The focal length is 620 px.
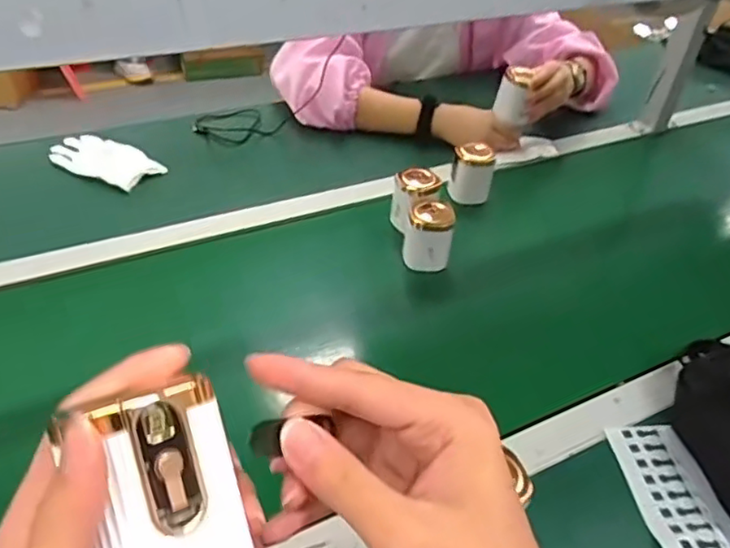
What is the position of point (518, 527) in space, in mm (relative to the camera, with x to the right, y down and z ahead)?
(60, 100, 246)

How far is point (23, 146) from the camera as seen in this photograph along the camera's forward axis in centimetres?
92.3

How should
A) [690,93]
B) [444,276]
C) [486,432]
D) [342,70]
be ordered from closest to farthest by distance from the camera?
1. [486,432]
2. [444,276]
3. [342,70]
4. [690,93]

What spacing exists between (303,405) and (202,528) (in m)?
0.065

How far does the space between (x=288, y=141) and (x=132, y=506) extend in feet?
2.861

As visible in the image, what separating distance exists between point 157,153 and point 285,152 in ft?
0.646

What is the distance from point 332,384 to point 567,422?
422 millimetres

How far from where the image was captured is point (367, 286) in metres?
0.797

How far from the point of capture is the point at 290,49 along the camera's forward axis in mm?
1099

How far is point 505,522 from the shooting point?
0.243 metres

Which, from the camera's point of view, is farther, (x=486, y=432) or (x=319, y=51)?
(x=319, y=51)

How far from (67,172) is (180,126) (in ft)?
0.670

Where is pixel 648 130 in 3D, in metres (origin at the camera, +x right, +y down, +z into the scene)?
(0.521, -0.264, 1.147)

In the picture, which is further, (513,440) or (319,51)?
(319,51)

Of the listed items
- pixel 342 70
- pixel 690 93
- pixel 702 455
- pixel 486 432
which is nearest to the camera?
pixel 486 432

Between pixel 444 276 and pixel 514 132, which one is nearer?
pixel 444 276

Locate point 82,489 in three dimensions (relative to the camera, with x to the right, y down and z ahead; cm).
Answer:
(-8.4, 6.4, 18.6)

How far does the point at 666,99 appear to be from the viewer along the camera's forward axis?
1112 millimetres

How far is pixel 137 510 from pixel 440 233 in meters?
0.597

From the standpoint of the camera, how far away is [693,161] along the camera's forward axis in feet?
3.914

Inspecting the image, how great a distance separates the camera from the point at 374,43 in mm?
1202

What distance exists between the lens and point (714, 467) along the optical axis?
1.864ft

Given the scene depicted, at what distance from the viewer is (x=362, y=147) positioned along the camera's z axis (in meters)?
1.008
